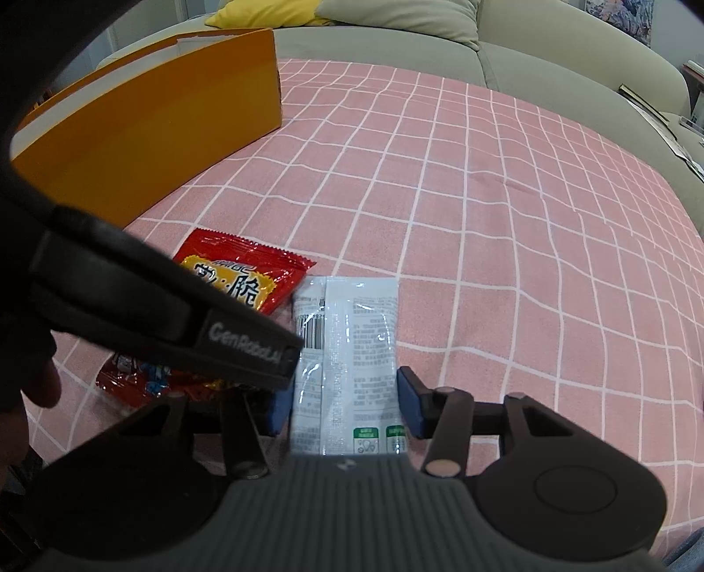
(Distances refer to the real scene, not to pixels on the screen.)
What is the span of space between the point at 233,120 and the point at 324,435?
0.278m

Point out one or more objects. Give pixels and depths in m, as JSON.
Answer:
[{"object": "white snack packet", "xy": [352, 352], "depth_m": 0.147}]

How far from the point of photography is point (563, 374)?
0.161 metres

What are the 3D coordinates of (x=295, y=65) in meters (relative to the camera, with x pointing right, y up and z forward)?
(-0.089, 0.395, 0.452)

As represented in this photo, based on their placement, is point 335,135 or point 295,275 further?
point 335,135

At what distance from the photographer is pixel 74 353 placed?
0.164 meters

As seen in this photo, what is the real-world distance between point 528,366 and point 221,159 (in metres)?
0.304

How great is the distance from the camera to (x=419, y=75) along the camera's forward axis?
42.1cm

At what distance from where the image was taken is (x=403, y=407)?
0.396ft

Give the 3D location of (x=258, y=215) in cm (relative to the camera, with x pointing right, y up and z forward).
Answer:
(-6.6, 6.2, 23.3)

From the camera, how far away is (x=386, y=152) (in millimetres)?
283

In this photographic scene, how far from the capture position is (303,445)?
0.123m

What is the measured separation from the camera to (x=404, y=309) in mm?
185

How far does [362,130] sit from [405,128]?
4.7 cm

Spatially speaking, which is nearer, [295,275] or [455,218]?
[295,275]

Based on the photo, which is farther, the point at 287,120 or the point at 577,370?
the point at 287,120

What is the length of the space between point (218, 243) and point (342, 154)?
15.8 cm

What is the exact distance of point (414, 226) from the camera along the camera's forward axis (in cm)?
22.5
